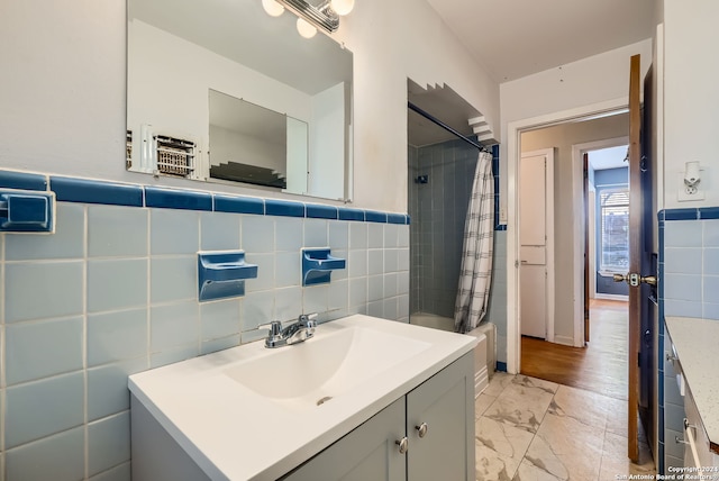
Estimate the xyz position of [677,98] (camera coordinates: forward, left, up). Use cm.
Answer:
(132, -138, 62)

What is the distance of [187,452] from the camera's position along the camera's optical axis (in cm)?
46

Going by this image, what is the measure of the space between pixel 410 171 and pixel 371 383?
2.73 meters

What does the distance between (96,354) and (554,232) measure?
12.3ft

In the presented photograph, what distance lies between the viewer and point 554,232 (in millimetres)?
3271

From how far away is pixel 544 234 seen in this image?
3.29 meters

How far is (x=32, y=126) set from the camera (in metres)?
0.58

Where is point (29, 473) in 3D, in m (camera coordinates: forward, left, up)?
(0.57, 0.61, -0.43)

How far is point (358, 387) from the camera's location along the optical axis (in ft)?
2.07

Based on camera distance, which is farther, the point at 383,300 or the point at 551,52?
the point at 551,52

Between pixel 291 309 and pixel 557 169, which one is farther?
pixel 557 169

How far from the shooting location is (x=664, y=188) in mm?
1356

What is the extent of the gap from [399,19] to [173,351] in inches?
65.8

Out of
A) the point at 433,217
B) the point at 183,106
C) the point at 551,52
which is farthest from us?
the point at 433,217

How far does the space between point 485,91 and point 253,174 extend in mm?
2119

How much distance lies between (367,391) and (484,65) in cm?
250

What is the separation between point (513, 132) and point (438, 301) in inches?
65.6

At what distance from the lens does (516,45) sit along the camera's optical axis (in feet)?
6.73

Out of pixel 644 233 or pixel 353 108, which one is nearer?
pixel 353 108

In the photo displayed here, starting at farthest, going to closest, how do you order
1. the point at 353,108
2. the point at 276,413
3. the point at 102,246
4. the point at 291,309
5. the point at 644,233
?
the point at 644,233, the point at 353,108, the point at 291,309, the point at 102,246, the point at 276,413

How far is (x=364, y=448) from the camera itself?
0.57 m

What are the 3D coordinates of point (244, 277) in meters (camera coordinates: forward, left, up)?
(0.79, 0.30, -0.09)

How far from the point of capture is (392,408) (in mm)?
636
